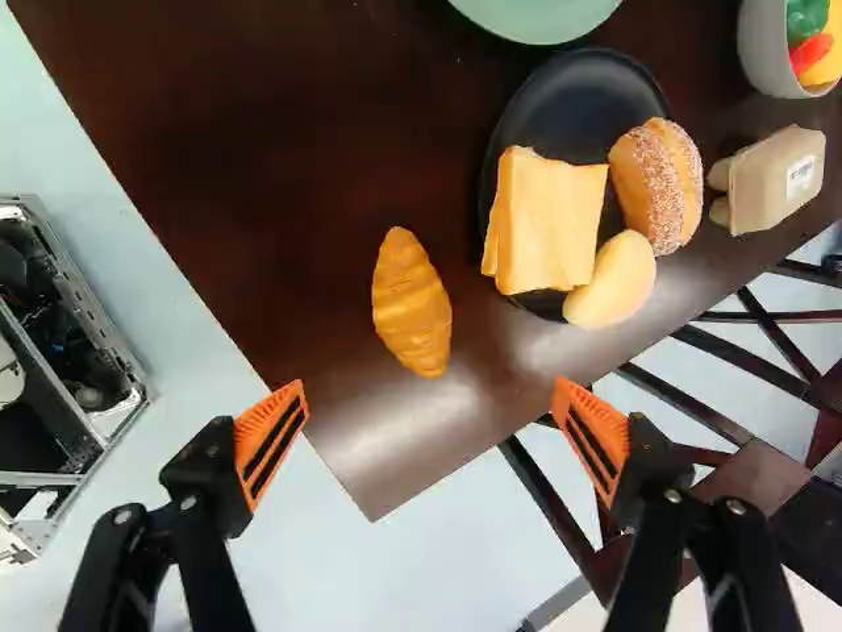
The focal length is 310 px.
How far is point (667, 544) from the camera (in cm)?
9.3
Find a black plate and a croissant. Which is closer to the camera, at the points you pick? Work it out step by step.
Black plate: at (566, 99), depth ≈ 28.3 cm
Croissant: at (411, 303), depth ≈ 25.4 cm
Depths: 25.4 < 28.3
Closer to the camera: croissant
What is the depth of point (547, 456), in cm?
159.3
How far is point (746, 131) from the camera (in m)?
0.39
